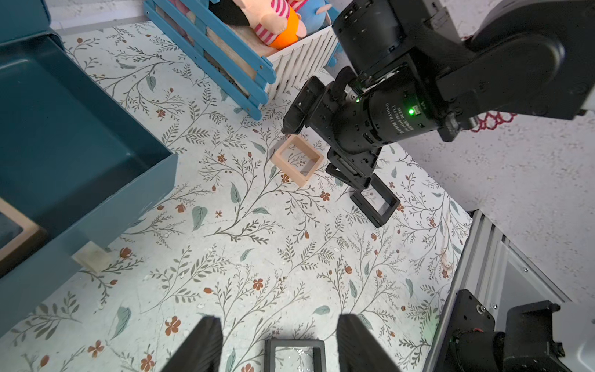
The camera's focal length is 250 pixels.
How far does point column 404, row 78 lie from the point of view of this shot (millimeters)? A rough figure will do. Along the camera's viewing axis, point column 404, row 78 is 215mm out.
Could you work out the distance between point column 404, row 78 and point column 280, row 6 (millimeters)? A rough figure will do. The distance of point column 404, row 78 from point column 280, row 6 is about 302mm.
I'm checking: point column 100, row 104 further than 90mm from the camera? Yes
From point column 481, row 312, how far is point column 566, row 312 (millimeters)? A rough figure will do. Measured point to point, point column 481, row 312 and point column 566, row 312 are 165mm apart.
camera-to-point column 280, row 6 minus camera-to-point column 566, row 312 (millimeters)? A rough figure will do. The front-to-back separation from point column 566, row 312 back to point column 280, row 6 is 122mm.
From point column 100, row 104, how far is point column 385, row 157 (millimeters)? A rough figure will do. The distance from point column 100, row 104 to point column 385, row 157 is 499mm.
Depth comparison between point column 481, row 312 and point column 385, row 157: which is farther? From the camera's viewpoint, the farther of point column 481, row 312 and point column 385, row 157 is point column 385, row 157.
